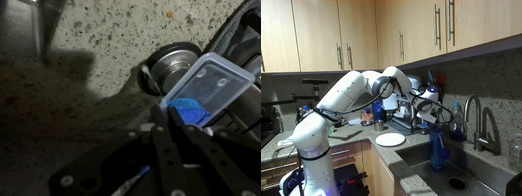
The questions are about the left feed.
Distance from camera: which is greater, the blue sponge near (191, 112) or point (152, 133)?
blue sponge near (191, 112)
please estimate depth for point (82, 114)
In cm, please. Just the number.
26.8
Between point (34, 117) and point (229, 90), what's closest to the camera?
point (229, 90)
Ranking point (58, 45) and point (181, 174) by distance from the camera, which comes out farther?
point (58, 45)
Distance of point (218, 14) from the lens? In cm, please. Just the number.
22.0
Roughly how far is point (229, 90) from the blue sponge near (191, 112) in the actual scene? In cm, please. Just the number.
5.8
